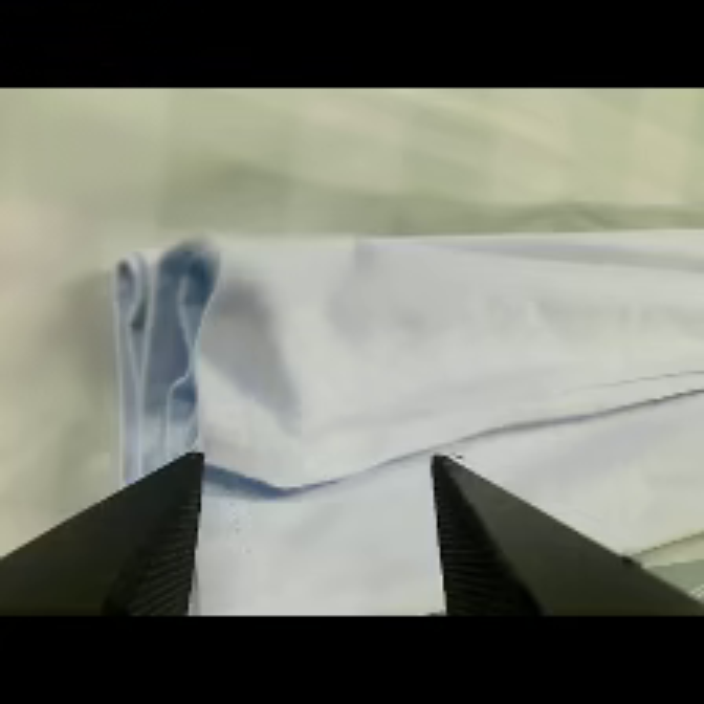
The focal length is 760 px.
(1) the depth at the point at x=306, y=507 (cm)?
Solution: 24.0 centimeters.
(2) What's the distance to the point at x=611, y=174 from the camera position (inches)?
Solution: 11.7 inches.
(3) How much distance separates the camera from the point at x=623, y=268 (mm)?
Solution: 310 millimeters.
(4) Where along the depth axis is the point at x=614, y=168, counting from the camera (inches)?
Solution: 11.7 inches.
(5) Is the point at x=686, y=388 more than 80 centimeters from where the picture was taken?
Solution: No.
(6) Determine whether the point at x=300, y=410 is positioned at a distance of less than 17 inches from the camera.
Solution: Yes.
